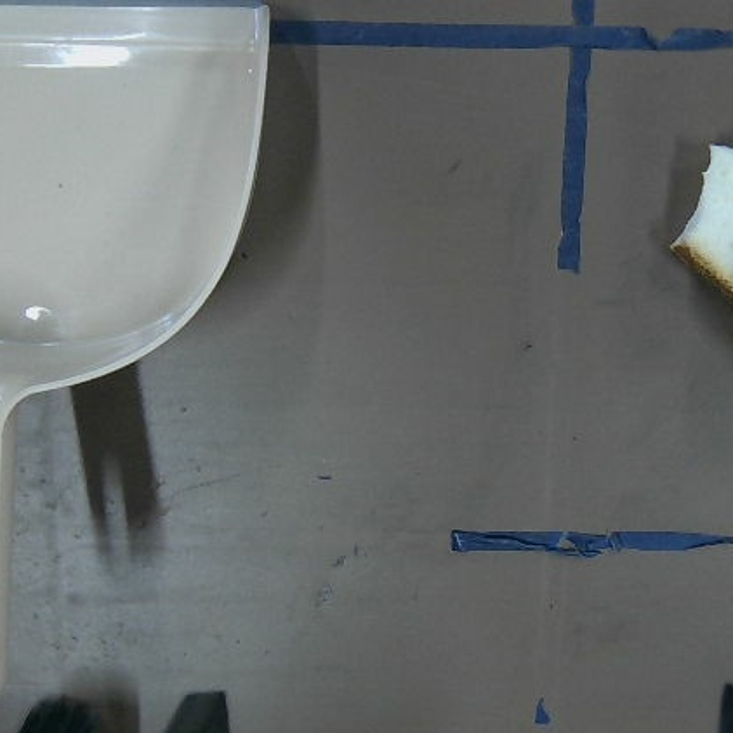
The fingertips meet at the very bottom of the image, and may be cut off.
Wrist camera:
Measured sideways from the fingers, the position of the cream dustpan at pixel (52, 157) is 17.6 centimeters to the left.
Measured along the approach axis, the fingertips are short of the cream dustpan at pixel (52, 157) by 22.4 centimeters.
